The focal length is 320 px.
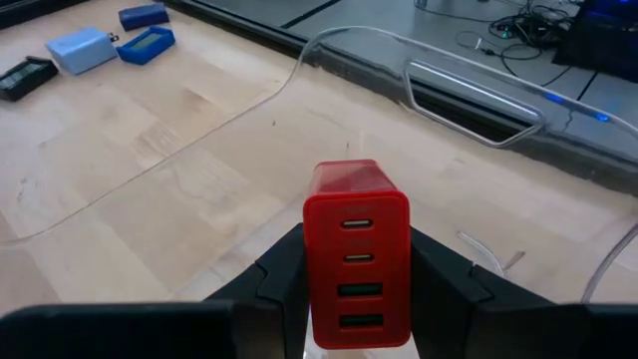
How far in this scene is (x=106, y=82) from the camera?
13.72 inches

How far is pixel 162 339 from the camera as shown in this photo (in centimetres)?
3.5

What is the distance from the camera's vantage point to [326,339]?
0.088 meters

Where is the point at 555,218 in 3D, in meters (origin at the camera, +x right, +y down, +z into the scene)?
(0.166, 0.027, 0.225)

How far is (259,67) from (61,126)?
202mm

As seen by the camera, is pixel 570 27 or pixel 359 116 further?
pixel 570 27

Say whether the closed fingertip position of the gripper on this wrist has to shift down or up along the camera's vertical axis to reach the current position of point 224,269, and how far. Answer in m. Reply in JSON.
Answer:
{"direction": "down", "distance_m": 0.039}

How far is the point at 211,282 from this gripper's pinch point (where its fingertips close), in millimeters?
130

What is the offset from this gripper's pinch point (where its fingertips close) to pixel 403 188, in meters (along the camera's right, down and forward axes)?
(0.052, -0.012, 0.136)

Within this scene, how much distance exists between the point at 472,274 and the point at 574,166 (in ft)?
0.825

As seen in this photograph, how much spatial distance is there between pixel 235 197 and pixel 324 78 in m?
0.169

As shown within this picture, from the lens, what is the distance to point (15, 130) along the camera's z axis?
30.2cm

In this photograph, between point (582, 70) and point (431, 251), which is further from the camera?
point (582, 70)

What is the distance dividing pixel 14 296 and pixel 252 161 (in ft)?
0.574

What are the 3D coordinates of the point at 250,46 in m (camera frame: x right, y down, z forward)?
(-0.084, -0.162, 0.388)

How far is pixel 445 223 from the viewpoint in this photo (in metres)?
0.225

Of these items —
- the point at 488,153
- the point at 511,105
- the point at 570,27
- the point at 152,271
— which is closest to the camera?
the point at 511,105

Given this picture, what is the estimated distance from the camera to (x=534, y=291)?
19.4 centimetres

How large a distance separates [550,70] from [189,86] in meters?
2.085

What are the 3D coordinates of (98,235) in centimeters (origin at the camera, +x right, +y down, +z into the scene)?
(-15.7, 3.9, 22.5)

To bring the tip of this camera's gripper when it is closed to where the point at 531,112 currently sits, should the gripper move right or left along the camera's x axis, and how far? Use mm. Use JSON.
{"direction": "right", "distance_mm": 95}

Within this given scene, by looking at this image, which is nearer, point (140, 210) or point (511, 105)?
point (511, 105)

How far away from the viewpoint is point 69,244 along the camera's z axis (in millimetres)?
221

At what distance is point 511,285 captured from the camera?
0.209 feet

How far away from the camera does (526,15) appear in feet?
6.510

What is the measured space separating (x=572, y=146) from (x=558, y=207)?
0.215 ft

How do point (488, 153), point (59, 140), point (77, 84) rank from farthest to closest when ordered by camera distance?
point (77, 84) → point (59, 140) → point (488, 153)
